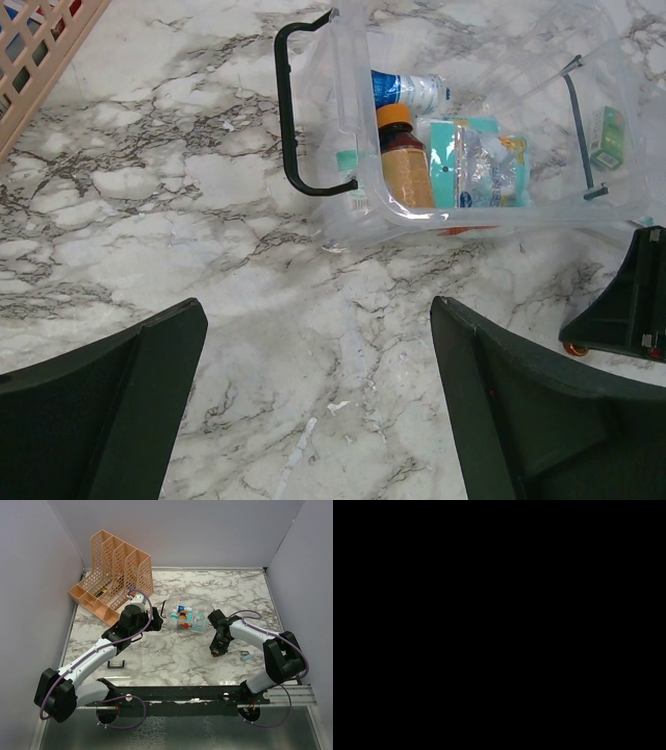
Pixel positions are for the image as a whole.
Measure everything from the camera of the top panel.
Straight-line distance, gripper fingertips to the blue label at x=387, y=89?
A: 0.378 m
B: 0.140 m
C: 0.230 m
=> C: 0.230 m
Is the teal packet at x=489, y=168 to the gripper's left or to its right?
A: left
B: right
=> B: right
gripper to the orange cap at x=394, y=115: go left or go right?
A: left
B: right
=> B: right
Compute the depth of the orange cap at x=394, y=115 in camera coordinates.
A: 0.318 m
B: 0.541 m
C: 0.186 m
D: 0.923 m
=> A: 0.318 m
How far must you still advance to be level with the teal packet at x=489, y=168?
A: 0.346 m
B: 0.185 m
=> B: 0.185 m
